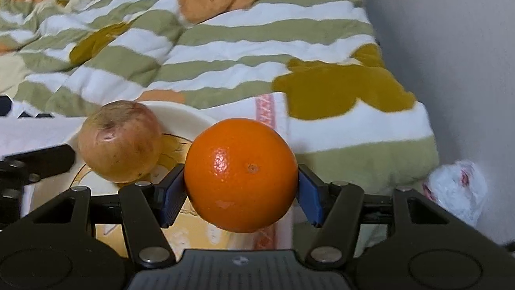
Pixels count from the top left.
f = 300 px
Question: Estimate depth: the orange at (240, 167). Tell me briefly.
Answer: Close to 11.5 centimeters.

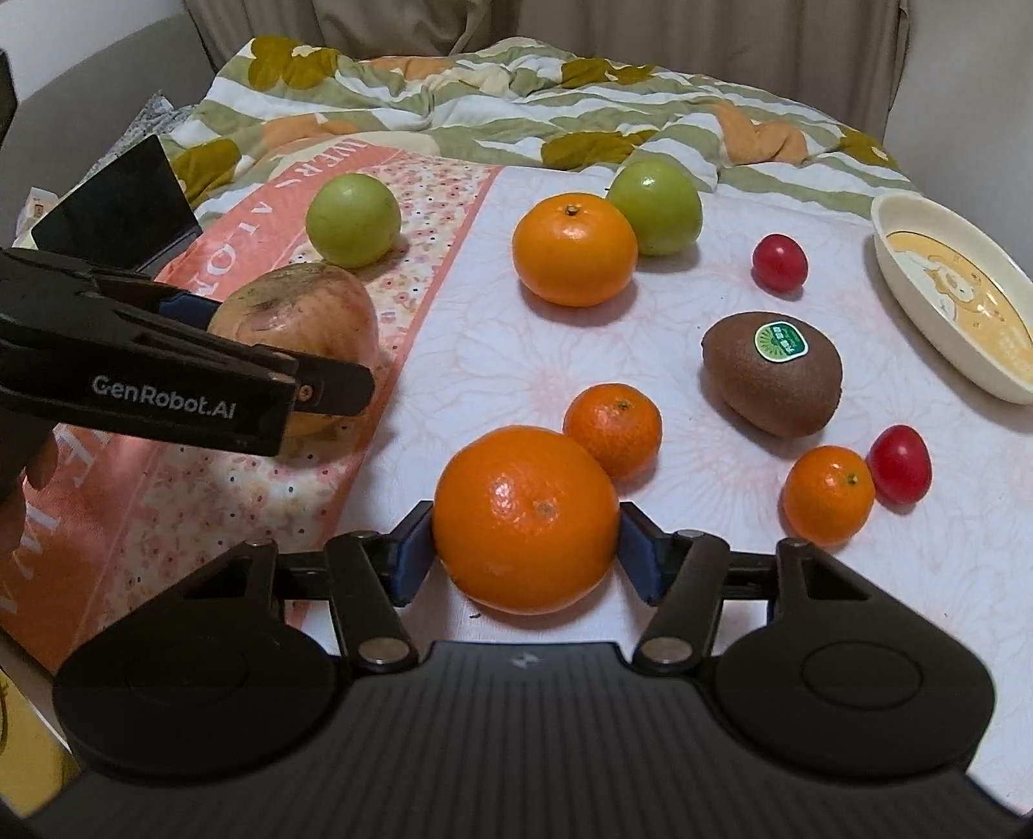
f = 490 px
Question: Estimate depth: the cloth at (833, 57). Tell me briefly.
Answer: Close to 90.0 centimeters.

